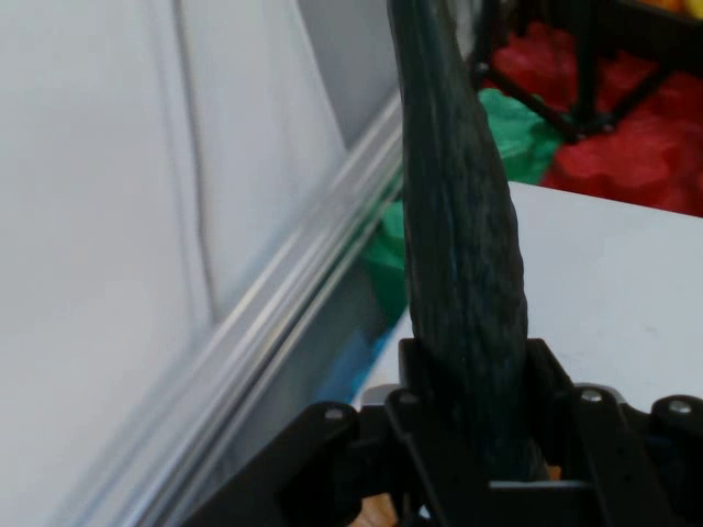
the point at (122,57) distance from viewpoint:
52.6 cm
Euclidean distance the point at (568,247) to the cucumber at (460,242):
49.4 cm
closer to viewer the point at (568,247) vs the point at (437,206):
the point at (437,206)
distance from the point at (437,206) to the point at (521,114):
67.7 cm
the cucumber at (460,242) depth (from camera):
15.0 cm
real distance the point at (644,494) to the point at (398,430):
4.2 cm
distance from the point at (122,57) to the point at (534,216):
39.4 cm
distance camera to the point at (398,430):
12.3 cm
